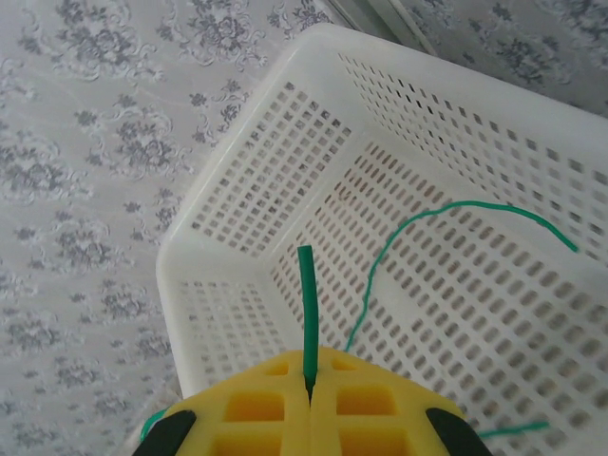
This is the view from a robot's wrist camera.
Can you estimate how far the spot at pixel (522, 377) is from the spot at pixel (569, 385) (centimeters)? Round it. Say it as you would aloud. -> Two centimetres
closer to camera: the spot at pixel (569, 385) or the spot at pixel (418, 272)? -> The spot at pixel (569, 385)
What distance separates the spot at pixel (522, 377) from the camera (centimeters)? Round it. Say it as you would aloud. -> Twenty-one centimetres
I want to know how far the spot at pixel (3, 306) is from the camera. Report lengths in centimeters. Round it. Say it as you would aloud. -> Thirty-four centimetres
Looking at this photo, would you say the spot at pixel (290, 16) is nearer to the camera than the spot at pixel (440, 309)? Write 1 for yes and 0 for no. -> 0
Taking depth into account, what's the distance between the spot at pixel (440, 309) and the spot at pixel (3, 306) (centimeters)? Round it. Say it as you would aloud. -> Thirty-eight centimetres
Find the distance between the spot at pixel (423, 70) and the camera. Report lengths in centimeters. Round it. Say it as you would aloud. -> Twenty centimetres
